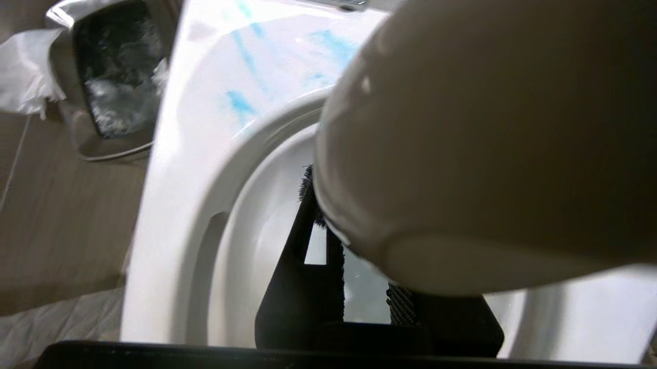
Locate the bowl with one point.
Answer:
(438, 150)

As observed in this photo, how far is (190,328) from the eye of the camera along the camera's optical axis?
27.8cm

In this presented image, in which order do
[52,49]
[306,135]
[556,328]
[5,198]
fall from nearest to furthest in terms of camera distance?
[556,328], [306,135], [52,49], [5,198]

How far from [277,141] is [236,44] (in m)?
0.082

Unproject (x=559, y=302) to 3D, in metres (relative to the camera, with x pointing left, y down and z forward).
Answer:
(-0.161, 0.082, 0.231)

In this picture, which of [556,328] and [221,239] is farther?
[221,239]

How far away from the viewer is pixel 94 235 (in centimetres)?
62.9

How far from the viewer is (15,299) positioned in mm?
522

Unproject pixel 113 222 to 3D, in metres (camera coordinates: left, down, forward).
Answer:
(0.437, 0.075, 0.662)

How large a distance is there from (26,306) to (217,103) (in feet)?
1.898

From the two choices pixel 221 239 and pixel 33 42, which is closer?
pixel 221 239

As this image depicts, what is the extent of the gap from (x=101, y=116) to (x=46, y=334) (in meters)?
0.324

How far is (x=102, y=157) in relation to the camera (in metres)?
0.404

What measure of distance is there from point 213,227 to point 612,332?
0.973 feet

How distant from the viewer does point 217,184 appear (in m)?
0.255

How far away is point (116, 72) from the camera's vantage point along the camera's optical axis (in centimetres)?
45.1

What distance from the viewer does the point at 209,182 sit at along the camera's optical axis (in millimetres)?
248

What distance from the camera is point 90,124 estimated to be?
1.346 ft
